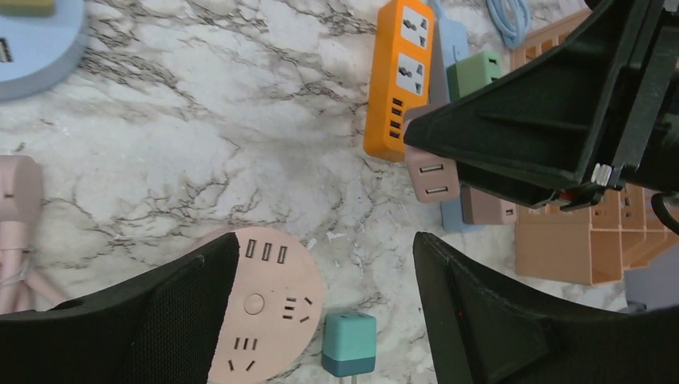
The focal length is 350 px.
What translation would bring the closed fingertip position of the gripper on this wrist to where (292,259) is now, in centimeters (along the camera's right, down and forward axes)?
(-3.0, 2.8, 10.8)

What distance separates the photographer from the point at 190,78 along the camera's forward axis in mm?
253

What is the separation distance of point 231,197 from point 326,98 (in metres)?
0.12

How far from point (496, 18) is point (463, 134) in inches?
14.59

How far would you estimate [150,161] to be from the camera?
9.29 inches

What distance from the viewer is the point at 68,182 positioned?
0.21 metres

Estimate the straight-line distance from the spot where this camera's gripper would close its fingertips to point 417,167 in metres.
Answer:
0.07

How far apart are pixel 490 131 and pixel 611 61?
0.05 metres

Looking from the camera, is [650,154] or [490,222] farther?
[490,222]

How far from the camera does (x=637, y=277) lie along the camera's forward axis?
660 mm

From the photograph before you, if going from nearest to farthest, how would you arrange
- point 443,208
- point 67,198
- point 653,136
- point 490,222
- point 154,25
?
point 653,136 < point 67,198 < point 154,25 < point 490,222 < point 443,208

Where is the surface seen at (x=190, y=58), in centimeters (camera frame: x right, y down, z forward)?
(-11.2, -10.1, 25.3)

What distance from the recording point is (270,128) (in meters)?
0.28

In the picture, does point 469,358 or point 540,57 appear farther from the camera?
point 540,57

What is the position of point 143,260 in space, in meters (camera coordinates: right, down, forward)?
(-0.133, 0.043, 0.230)

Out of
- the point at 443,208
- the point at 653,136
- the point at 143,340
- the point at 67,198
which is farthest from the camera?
the point at 443,208

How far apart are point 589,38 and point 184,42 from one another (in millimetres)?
250

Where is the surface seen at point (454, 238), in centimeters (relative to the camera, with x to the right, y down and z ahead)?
(12.7, 4.8, 39.5)

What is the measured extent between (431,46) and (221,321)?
349 mm

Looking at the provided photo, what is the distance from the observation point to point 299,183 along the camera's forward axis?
295mm

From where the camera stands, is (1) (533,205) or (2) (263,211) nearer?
(1) (533,205)

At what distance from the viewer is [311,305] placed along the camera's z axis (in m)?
0.26

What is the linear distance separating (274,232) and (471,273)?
176mm

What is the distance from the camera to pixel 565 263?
40.2 centimetres

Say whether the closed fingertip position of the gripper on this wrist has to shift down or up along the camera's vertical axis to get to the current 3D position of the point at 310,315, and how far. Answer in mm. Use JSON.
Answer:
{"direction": "down", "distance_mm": 72}

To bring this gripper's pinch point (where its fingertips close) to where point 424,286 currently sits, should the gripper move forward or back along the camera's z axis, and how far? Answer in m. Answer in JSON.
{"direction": "back", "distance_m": 0.019}

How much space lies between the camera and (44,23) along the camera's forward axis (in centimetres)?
18.7
